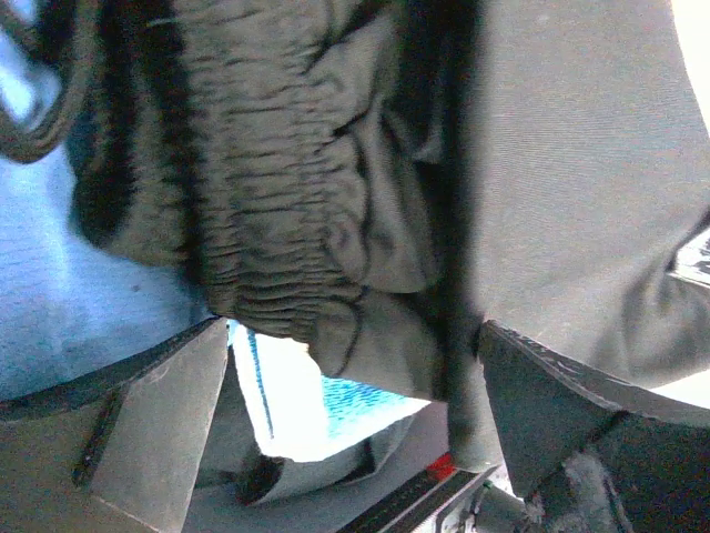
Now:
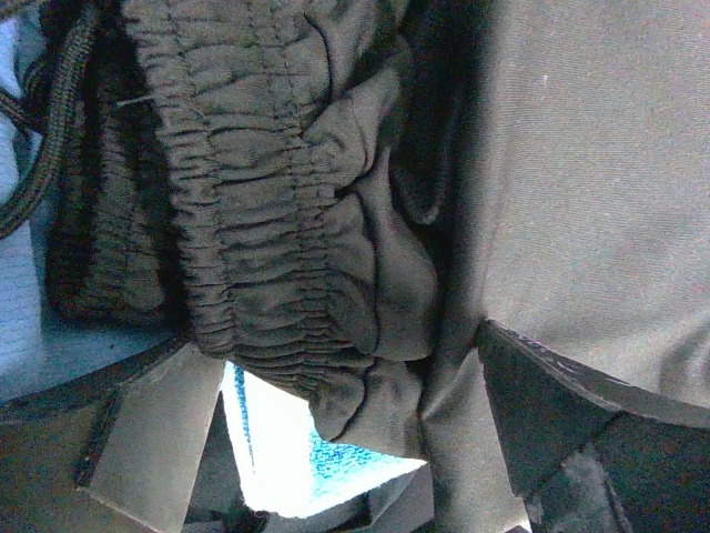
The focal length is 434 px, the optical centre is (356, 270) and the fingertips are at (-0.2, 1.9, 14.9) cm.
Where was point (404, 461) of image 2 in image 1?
[410, 401]
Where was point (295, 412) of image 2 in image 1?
[305, 363]
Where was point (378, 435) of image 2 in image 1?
[380, 366]
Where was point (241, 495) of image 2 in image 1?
[256, 446]
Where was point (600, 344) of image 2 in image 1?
[581, 284]
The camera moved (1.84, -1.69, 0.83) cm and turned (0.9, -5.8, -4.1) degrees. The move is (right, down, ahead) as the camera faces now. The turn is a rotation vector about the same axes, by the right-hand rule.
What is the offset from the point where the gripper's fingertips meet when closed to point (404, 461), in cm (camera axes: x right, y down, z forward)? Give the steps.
Same point in image 1: (410, 401)
Lens distortion: small
Corrected for the turn = (410, 401) rotated by (-0.9, 5.8, 4.1) degrees = (446, 416)
Disparity in y = 416 − 461 = -45 px
Pixels from centre = 416 − 270 = 146 px
Depth = (focal length × move down − pixels from centre × move ahead) ÷ disparity = (434 × (-1.69) − 146 × 0.83) ÷ (-45) = (-733.46 − 121.18) ÷ (-45) = -854.64 ÷ (-45) = 19.0 cm
Right of the camera = (x − centre x) × depth ÷ focal length = (404 − 356) × 19.0 ÷ 434 = 2.1 cm
Down from the camera = (y − centre y) × depth ÷ focal length = (461 − 270) × 19.0 ÷ 434 = 8.4 cm
Offset = (right, down, depth) − fingertips = (2.1, 8.4, 19.0) − (-0.2, 1.9, 14.9) = (2.3, 6.5, 4.1) cm
Would the fingertips close on that exact spot? no
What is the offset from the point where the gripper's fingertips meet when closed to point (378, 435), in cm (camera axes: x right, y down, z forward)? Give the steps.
Same point in image 1: (380, 366)
Lens distortion: small
Corrected for the turn = (380, 366) rotated by (-0.9, 5.8, 4.1) degrees = (417, 377)
Disparity in y = 377 − 435 = -58 px
Pixels from centre = 377 − 270 = 107 px
Depth = (focal length × move down − pixels from centre × move ahead) ÷ disparity = (434 × (-1.69) − 107 × 0.83) ÷ (-58) = (-733.46 − 88.81) ÷ (-58) = -822.27 ÷ (-58) = 14.2 cm
Right of the camera = (x − centre x) × depth ÷ focal length = (378 − 356) × 14.2 ÷ 434 = 0.7 cm
Down from the camera = (y − centre y) × depth ÷ focal length = (435 − 270) × 14.2 ÷ 434 = 5.4 cm
Offset = (right, down, depth) − fingertips = (0.7, 5.4, 14.2) − (-0.2, 1.9, 14.9) = (0.9, 3.5, -0.7) cm
Would the fingertips close on that exact spot? maybe
